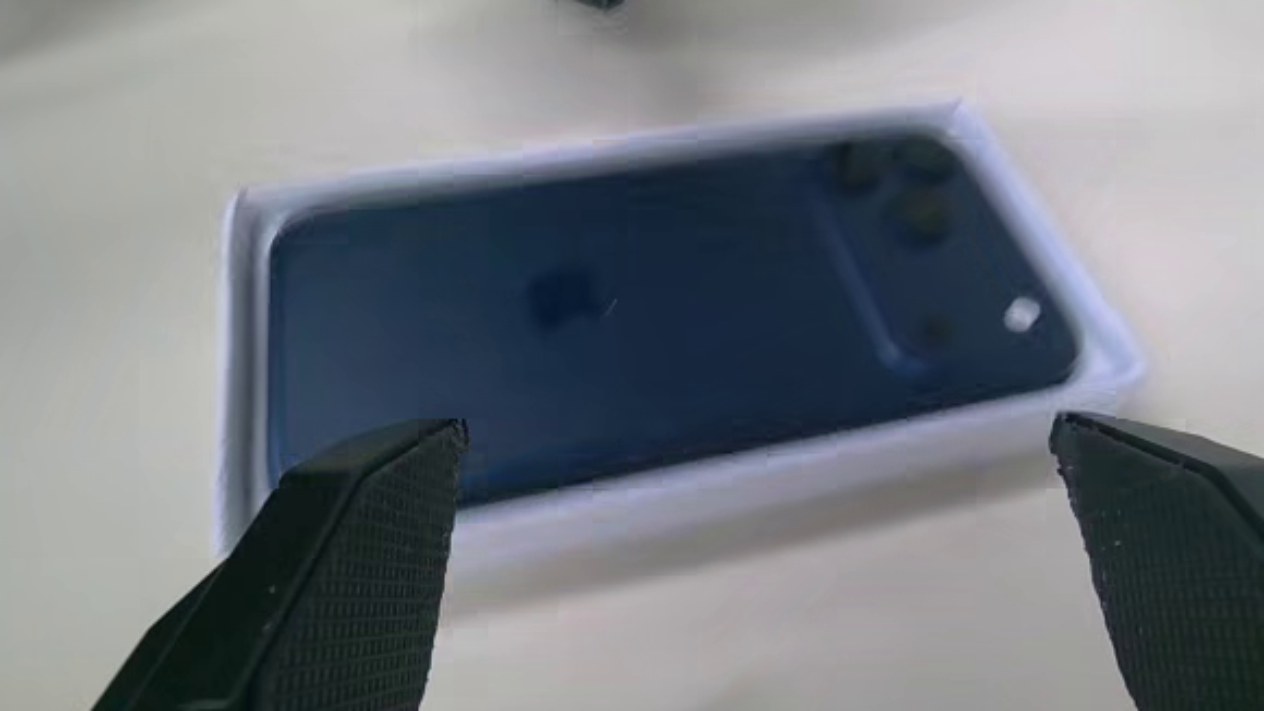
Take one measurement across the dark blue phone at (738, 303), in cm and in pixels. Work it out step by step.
True size ≈ 16.7 cm
Edges: (270, 379), (1025, 258)
Size in the image = √((1025 - 270)² + (379 - 258)²) = 765 px
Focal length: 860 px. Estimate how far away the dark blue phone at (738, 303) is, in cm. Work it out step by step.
Depth = focal length · true size / size in the image = 860 · 16.7 / 765 = 18.8 cm
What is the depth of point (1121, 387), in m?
0.180
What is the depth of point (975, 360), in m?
0.181
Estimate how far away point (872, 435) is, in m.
0.171
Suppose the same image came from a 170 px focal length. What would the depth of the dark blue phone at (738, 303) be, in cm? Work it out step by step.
Depth = focal length · true size / size in the image = 170 · 16.7 / 765 = 3.7 cm
